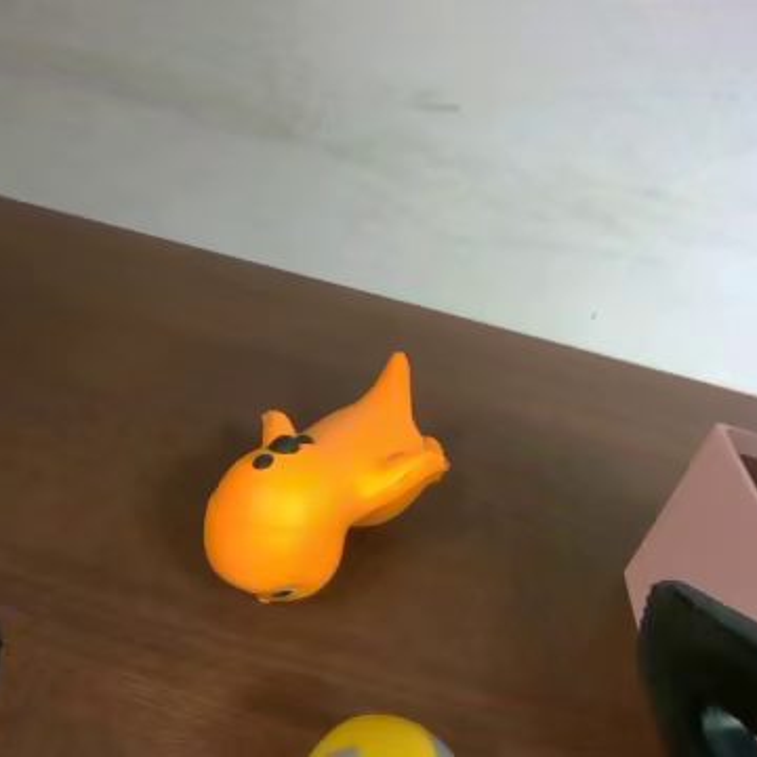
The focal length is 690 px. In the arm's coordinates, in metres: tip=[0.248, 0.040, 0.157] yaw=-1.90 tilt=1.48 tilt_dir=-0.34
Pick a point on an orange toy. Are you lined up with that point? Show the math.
Orange toy: at (331, 480)
Going straight down, the gripper lands: below the image
Error right in the image: about 0.027 m
Error up in the image: about 0.169 m
Image right, in the arm's axes = (cos(yaw), sin(yaw)) = (cos(-1.90), sin(-1.90)) = (-0.323, -0.946)
Image up, in the arm's axes = (-sin(yaw), cos(yaw)) = (0.946, -0.323)
Move = error right * image right + error up * image up = 0.027 * (-0.323, -0.946) + 0.169 * (0.946, -0.323) = (0.151, -0.080) m
Goal = tip + move = (0.248, 0.040) + (0.151, -0.080) = (0.399, -0.040) m
Distance to move = sqrt(0.151^2 + (-0.080)^2) = 0.171 m
Lined up (within 0.02 m)? 0.171 >= 0.02, so no
